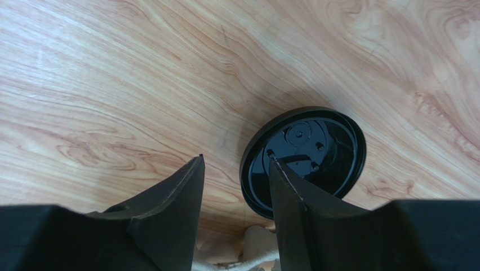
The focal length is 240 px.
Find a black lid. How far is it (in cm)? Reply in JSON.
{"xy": [312, 138], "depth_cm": 17.6}
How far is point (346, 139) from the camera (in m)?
0.17
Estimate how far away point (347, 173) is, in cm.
18.3
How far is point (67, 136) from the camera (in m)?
0.14
